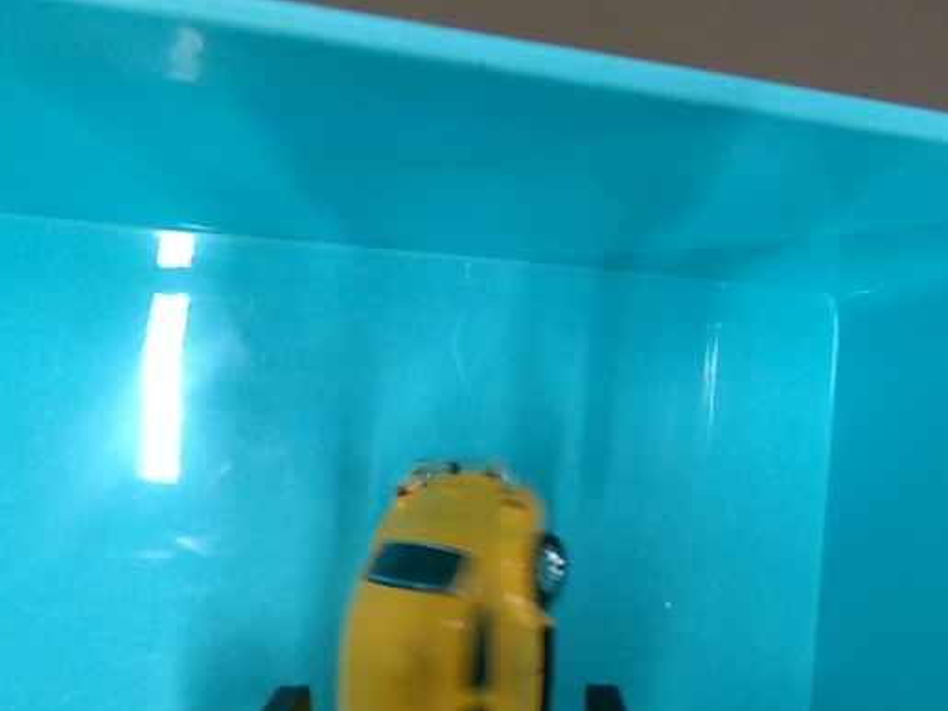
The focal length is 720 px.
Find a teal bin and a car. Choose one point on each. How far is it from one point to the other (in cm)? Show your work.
Teal bin: pixel (242, 256), depth ≈ 17.5 cm
Car: pixel (451, 625), depth ≈ 13.7 cm
Offset across the image ≈ 9.7 cm
Depth offset = 17.5 - 13.7 = 3.8 cm
Distance = sqrt(offset across the image^2 + depth offset^2) = sqrt(9.7^2 + 3.8^2) = 10.4 cm
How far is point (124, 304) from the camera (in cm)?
17.1
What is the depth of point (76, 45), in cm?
10.0
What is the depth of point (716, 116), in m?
0.114
